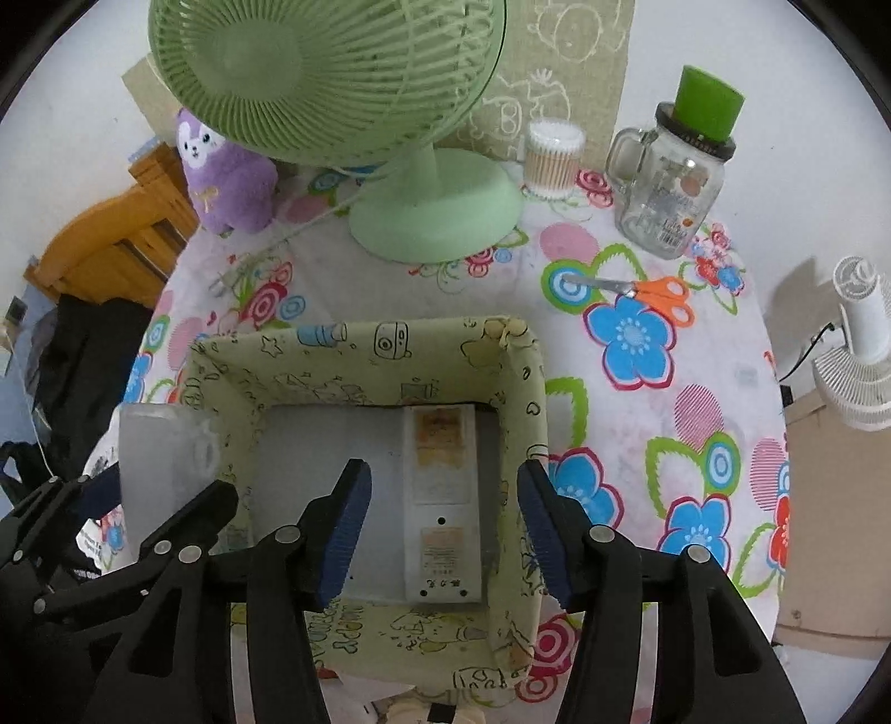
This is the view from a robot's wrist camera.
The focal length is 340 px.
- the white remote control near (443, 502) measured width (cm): 4.4
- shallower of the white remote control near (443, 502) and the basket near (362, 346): basket
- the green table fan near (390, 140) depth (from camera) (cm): 15.9
